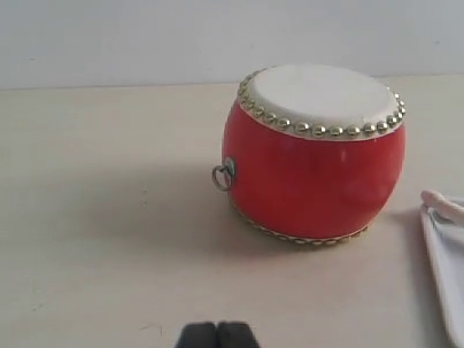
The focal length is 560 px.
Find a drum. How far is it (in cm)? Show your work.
Position in the image: (308, 169)
Edges: (223, 129), (399, 176)
Apparent size = sqrt((399 - 223)^2 + (176 - 129)^2) = 182 px
Actual size: about 13.4 cm
Distance = focal length * actual size / apparent size = 560 * 13.4 / 182 = 41.2 cm
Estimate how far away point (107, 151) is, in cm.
53.6
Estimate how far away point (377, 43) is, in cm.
70.2
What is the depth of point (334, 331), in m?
0.362
